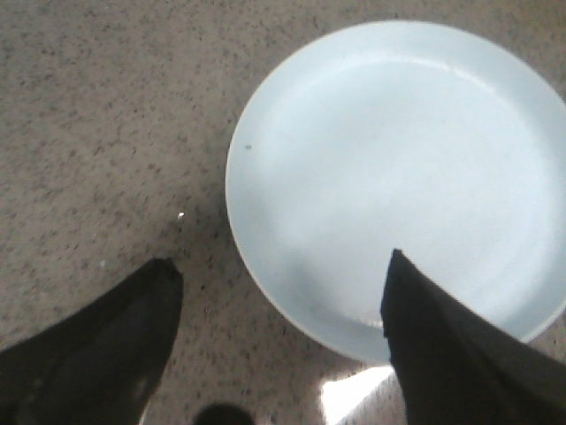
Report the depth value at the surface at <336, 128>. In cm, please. The distance from the camera to the surface at <336, 128> is 23.8 centimetres.
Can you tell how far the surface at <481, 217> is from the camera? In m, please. Looking through the camera, the surface at <481, 217> is about 0.227 metres away.
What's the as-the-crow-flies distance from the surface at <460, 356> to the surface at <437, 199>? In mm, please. The straight-line distance between the surface at <460, 356> and the surface at <437, 199> is 160 millimetres.
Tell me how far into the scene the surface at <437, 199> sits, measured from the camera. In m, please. In camera coordinates, the surface at <437, 199> has a depth of 0.229 metres.
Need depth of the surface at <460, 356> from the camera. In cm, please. The surface at <460, 356> lies at roughly 7.9 centimetres from the camera.
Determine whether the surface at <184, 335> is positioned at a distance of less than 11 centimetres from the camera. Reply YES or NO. NO
